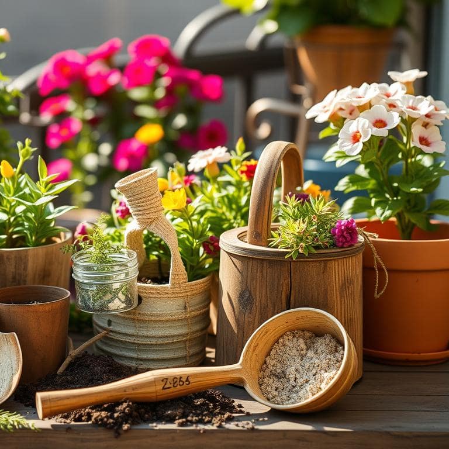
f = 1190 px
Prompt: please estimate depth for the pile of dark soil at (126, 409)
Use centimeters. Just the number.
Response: 122

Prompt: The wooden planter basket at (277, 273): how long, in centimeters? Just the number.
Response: 27

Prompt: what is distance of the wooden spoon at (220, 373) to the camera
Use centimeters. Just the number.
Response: 125

